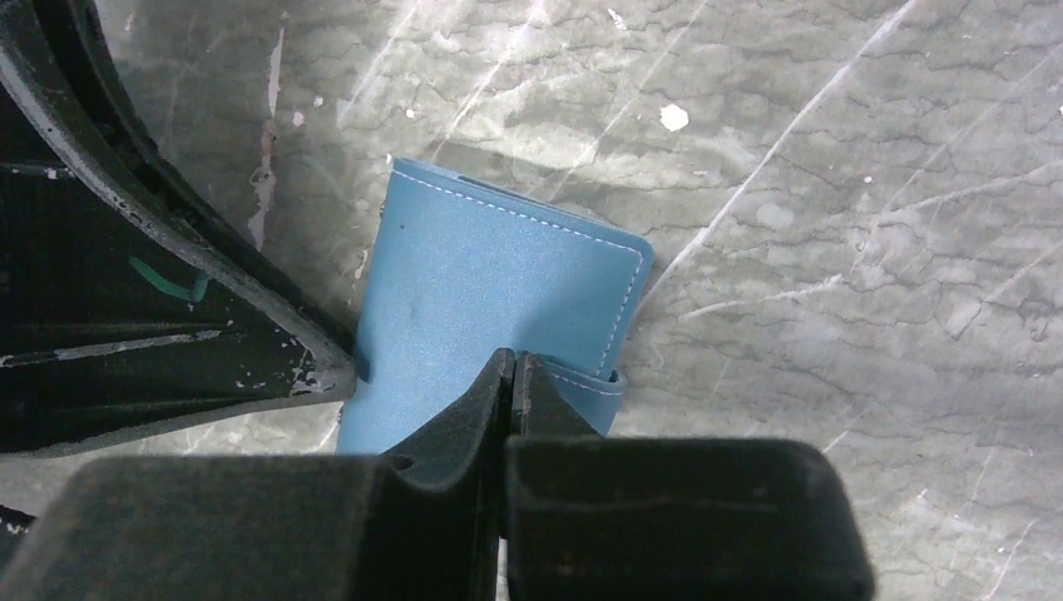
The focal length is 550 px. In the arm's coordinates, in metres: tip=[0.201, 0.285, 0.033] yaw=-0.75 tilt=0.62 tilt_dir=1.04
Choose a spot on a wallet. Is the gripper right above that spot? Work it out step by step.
Wallet: at (503, 274)
Where the gripper would land: (526, 353)
Gap right in the image ≈ -0.006 m
Gap up in the image ≈ 0.024 m
Image right, in the arm's axes = (cos(yaw), sin(yaw)) = (cos(-0.75), sin(-0.75)) = (0.732, -0.682)
Image up, in the arm's axes = (-sin(yaw), cos(yaw)) = (0.682, 0.732)
Move = gap right × image right + gap up × image up = -0.006 × (0.732, -0.682) + 0.024 × (0.682, 0.732) = (0.012, 0.022) m
New position = tip + move = (0.201, 0.285) + (0.012, 0.022) = (0.213, 0.307) m
Distance to move = √(0.012² + 0.022²) = 0.025 m
Lined up (within 0.02 m)? 0.025 ≥ 0.02, so no
